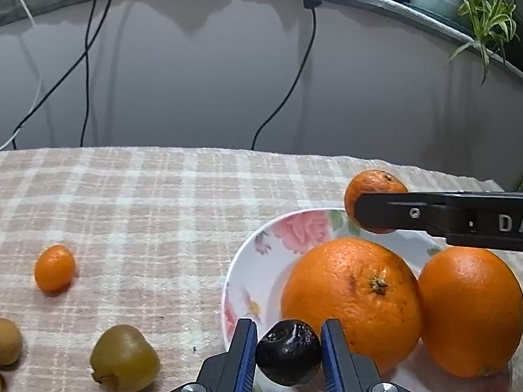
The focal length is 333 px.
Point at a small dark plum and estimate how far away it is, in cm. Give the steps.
Pixel: (289, 352)
Opposite edges: (268, 378), (312, 329)
Apparent size = sqrt((312 - 268)^2 + (378 - 329)^2) = 66 px
Actual size ≈ 2.4 cm
Depth = focal length * actual size / apparent size = 333 * 2.4 / 66 = 12.1 cm
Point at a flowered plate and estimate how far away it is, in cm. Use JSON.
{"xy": [253, 263], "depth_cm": 18.1}
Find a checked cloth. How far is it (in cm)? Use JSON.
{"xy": [134, 209], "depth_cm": 22.6}
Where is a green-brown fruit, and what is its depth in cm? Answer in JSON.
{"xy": [124, 360], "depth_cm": 12.6}
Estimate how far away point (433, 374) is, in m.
0.178
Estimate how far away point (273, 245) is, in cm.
19.6
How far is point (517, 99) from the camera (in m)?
0.527
